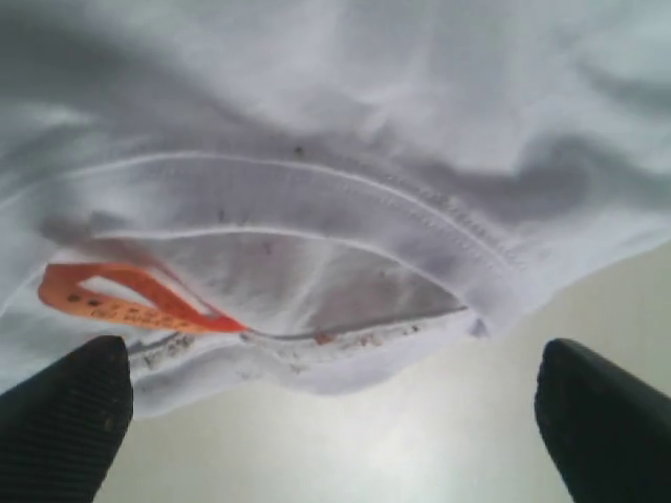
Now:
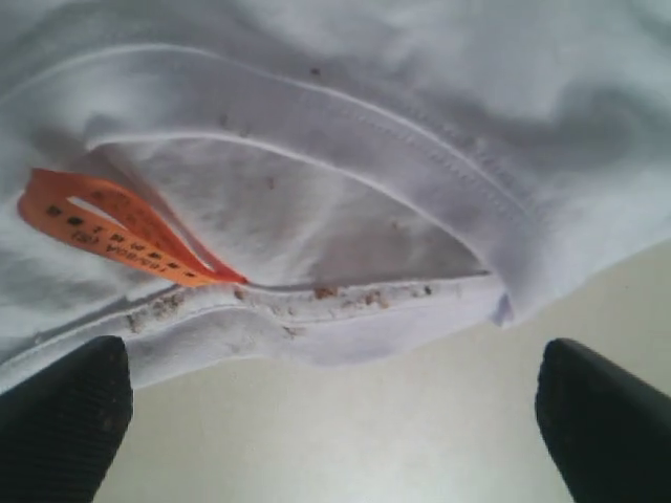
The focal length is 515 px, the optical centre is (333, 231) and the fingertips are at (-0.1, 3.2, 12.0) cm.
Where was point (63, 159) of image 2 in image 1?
[71, 245]
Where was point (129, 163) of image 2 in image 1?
[135, 242]
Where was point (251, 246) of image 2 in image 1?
[255, 306]
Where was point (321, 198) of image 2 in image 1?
[314, 258]
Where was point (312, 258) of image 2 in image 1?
[311, 311]
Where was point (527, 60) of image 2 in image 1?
[491, 123]
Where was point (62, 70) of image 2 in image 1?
[62, 181]
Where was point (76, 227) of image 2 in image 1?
[95, 307]
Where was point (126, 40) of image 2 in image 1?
[122, 156]
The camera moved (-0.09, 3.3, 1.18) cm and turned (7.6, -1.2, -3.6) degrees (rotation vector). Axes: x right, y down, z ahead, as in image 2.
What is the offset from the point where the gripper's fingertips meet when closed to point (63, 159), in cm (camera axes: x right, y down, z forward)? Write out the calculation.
Same point in image 1: (71, 245)
Lens distortion: small
Without the rotation = (71, 245) rotated by (-7.6, 1.2, 3.6) degrees = (79, 297)
Disparity in y = 297 - 159 = 138 px
Pixels from centre = 297 - 231 = 66 px
Depth = (focal length * move down - pixels from centre * move ahead) / disparity = (515 * 3.3 - 66 * 1.18) / 138 = (1699.5 - 77.88) / 138 = 1621.62 / 138 = 11.8 cm
Right of the camera = (x - centre x) * depth / focal length = (63 - 333) * 11.8 / 515 = -6.2 cm
Down from the camera = (y - centre y) * depth / focal length = (159 - 231) * 11.8 / 515 = -1.6 cm
Offset = (right, down, depth) - fingertips = (-6.2, -1.6, 11.8) - (-0.1, 3.2, 12.0) = (-6.1, -4.8, -0.2) cm
Between the fingers? no
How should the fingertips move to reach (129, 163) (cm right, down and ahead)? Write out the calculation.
Same point in image 1: (135, 242)
Lens distortion: small
Without the rotation = (135, 242) rotated by (-7.6, 1.2, 3.6) degrees = (143, 298)
Disparity in y = 298 - 163 = 135 px
Pixels from centre = 298 - 231 = 67 px
Depth = (focal length * move down - pixels from centre * move ahead) / disparity = (515 * 3.3 - 67 * 1.18) / 135 = (1699.5 - 79.06) / 135 = 1620.44 / 135 = 12.0 cm
Right of the camera = (x - centre x) * depth / focal length = (129 - 333) * 12.0 / 515 = -4.8 cm
Down from the camera = (y - centre y) * depth / focal length = (163 - 231) * 12.0 / 515 = -1.6 cm
Offset = (right, down, depth) - fingertips = (-4.8, -1.6, 12.0) - (-0.1, 3.2, 12.0) = (-4.7, -4.8, 0.0) cm
Between the fingers? no
